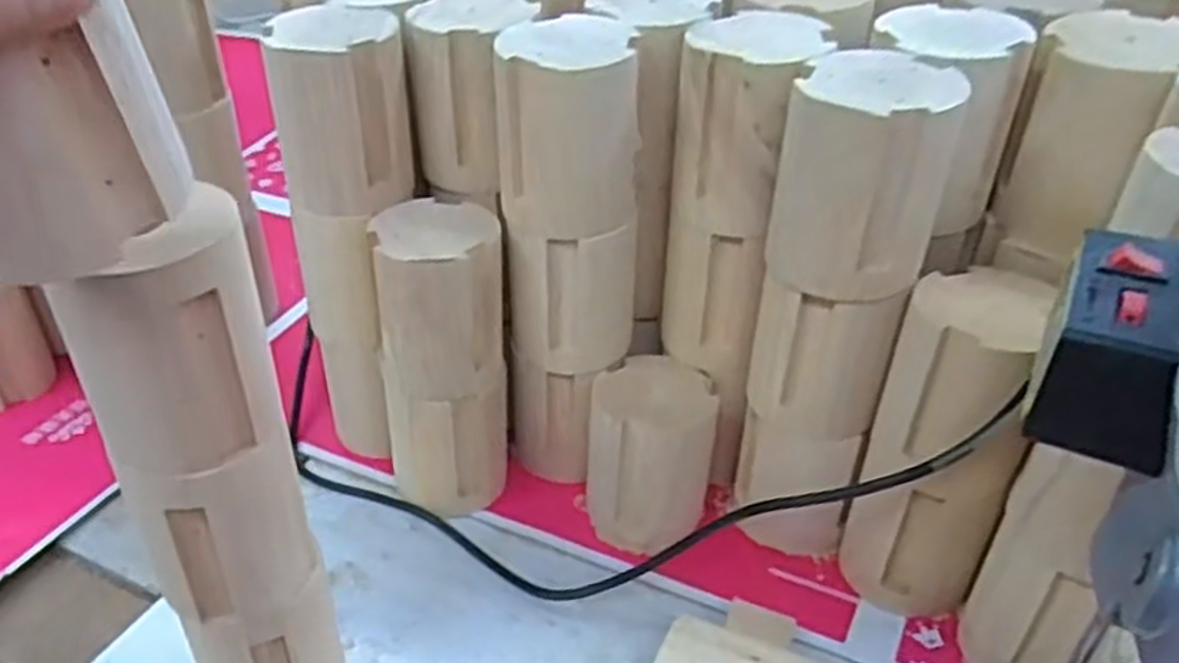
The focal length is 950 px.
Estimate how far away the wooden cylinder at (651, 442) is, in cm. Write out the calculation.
Edges: (656, 355), (644, 554)
Actual size ≈ 13.1 cm
Size in pixels = √((656 - 644)² + (554 - 355)²) = 199 px
Distance = focal length × actual size / size in pixels = 950 × 13.1 / 199 = 62.5 cm
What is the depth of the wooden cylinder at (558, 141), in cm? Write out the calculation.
Edges: (565, 15), (569, 240)
Actual size ≈ 12.9 cm
Size in pixels = √((569 - 565)² + (240 - 15)²) = 225 px
Distance = focal length × actual size / size in pixels = 950 × 12.9 / 225 = 54.5 cm
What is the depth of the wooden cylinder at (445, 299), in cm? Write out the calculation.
Edges: (433, 199), (440, 400)
Actual size ≈ 12.6 cm
Size in pixels = √((440 - 433)² + (400 - 199)²) = 201 px
Distance = focal length × actual size / size in pixels = 950 × 12.6 / 201 = 59.6 cm
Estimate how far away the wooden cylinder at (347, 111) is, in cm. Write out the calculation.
Edges: (329, 5), (350, 217)
Actual size ≈ 12.6 cm
Size in pixels = √((350 - 329)² + (217 - 5)²) = 213 px
Distance = focal length × actual size / size in pixels = 950 × 12.6 / 213 = 56.2 cm
